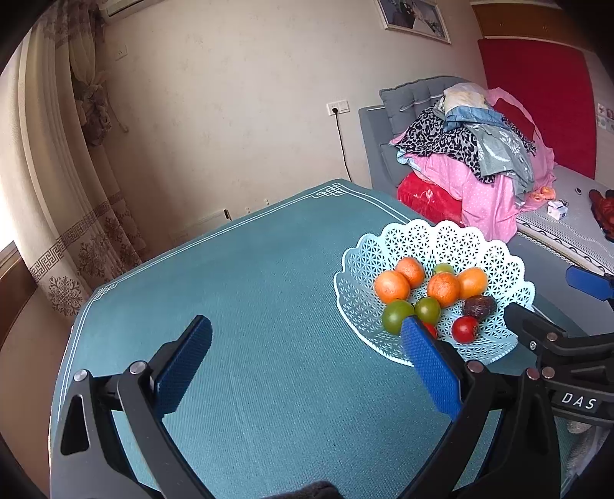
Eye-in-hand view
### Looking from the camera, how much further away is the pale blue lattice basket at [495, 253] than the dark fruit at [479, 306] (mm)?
38 millimetres.

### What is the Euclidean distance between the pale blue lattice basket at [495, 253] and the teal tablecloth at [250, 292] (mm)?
344 millimetres.

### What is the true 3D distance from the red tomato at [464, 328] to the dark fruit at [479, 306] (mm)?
29 millimetres.

